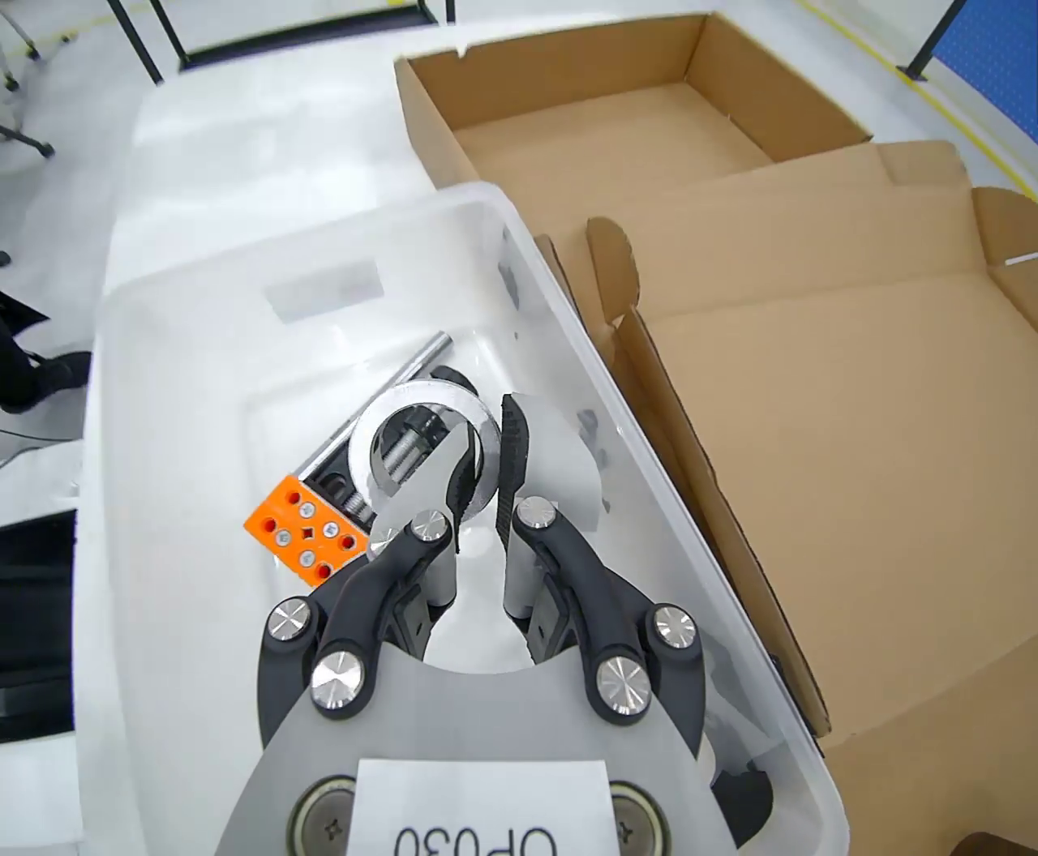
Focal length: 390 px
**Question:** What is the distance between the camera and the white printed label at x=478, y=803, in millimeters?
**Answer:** That's 47 millimeters.

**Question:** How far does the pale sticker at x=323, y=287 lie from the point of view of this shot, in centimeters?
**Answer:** Roughly 21.4 centimeters from the viewpoint.

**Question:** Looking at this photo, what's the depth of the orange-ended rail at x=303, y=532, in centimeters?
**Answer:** Roughly 18.1 centimeters.

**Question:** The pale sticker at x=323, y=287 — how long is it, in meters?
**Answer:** 0.059 meters or so.

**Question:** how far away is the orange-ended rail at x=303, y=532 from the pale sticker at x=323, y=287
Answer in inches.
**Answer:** My estimate is 5.0 inches.

